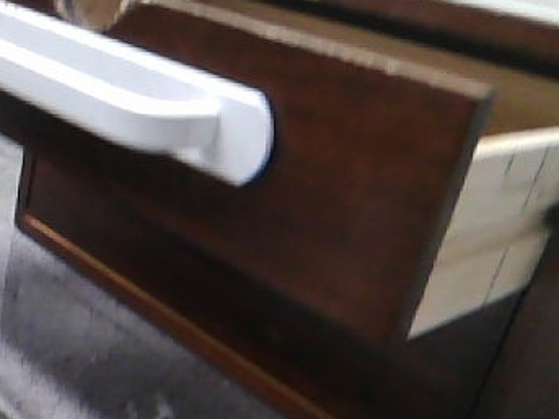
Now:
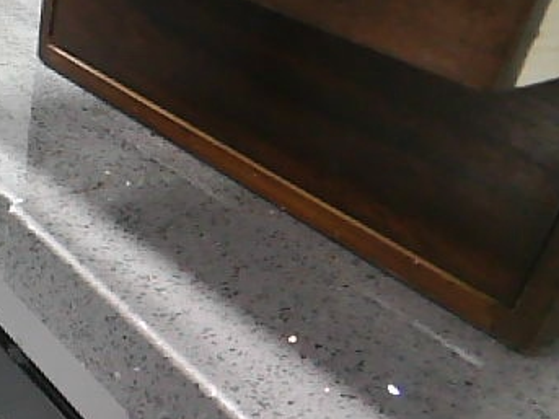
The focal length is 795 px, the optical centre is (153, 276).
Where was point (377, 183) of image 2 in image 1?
[316, 365]
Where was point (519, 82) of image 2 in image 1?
[410, 335]
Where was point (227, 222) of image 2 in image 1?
[184, 397]
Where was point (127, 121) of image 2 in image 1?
[95, 291]
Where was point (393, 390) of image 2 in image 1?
out of view
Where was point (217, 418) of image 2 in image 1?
out of view
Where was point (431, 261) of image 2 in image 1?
out of view
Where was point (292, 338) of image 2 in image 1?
out of view
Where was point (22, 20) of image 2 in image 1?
[0, 182]
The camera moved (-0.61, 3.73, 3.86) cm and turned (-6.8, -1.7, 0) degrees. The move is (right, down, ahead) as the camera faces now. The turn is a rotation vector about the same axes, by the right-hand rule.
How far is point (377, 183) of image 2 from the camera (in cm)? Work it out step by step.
Same point in image 1: (316, 365)
Lens distortion: small
Without the rotation = (316, 365) rotated by (6.8, 1.7, 0) degrees = (340, 271)
Shift in y = 271 - 183 = 88 px
Pixels from centre = 271 - 276 = -5 px
Depth = (focal length · move down - pixels from centre · move ahead) / shift = (795 · 3.73 - (-5) · 3.86) / 88 = (2965.35 - (-19.3)) / 88 = 2984.65 / 88 = 33.9 cm
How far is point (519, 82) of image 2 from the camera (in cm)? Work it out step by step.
Same point in image 1: (410, 335)
Lens distortion: small
Without the rotation = (410, 335) rotated by (6.8, 1.7, 0) degrees = (436, 241)
Shift in y = 241 - 82 = 159 px
Pixels from centre = 241 - 276 = -35 px
Depth = (focal length · move down - pixels from centre · move ahead) / shift = (795 · 3.73 - (-35) · 3.86) / 159 = (2965.35 - (-135.1)) / 159 = 3100.45 / 159 = 19.5 cm
